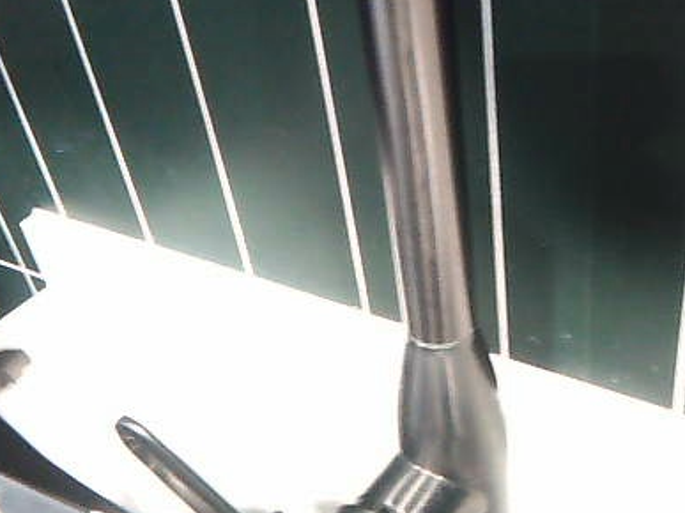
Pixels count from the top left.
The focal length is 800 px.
| range to the faucet near (407, 128) (centimetres) | 21.0 |
| point (184, 183) observed depth (centimetres) | 44.8 |
| closer one (point (264, 144), point (535, 285)) | point (535, 285) |
| point (563, 138) z-depth (centimetres) | 28.6 |
